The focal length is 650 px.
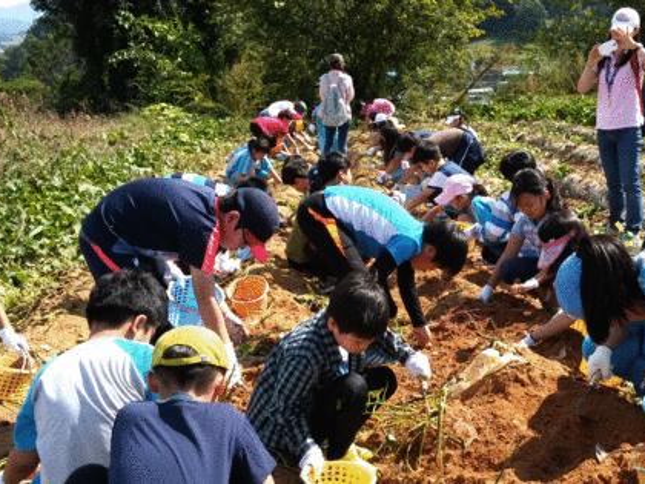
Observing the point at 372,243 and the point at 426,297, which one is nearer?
the point at 372,243

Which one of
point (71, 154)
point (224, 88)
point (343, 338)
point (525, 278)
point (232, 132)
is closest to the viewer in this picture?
point (343, 338)

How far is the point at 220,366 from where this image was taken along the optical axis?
1920 millimetres

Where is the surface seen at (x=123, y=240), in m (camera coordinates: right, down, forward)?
(-0.97, -0.01, 3.26)

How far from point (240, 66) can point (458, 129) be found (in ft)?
31.6

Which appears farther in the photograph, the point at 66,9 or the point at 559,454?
the point at 66,9

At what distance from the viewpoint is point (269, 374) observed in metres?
2.64

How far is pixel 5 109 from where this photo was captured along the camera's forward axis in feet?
29.5

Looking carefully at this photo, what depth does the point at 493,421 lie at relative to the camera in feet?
9.79

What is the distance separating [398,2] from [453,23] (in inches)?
56.6

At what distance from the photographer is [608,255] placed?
221 cm

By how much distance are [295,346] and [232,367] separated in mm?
269

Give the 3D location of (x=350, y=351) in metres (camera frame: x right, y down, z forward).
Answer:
(0.11, 0.43, 2.56)

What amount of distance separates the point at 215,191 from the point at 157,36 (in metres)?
14.4

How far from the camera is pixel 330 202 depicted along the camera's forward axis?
3654mm

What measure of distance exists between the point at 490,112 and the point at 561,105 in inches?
62.5

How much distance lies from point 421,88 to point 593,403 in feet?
46.2

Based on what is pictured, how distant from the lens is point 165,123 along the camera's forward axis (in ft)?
39.7

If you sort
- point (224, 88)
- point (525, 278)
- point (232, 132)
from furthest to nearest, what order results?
point (224, 88)
point (232, 132)
point (525, 278)

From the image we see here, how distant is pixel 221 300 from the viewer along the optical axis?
3.65 m

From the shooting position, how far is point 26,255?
17.4 ft

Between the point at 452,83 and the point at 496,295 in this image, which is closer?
the point at 496,295

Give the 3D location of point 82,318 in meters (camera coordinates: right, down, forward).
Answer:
(-1.60, 0.51, 4.47)
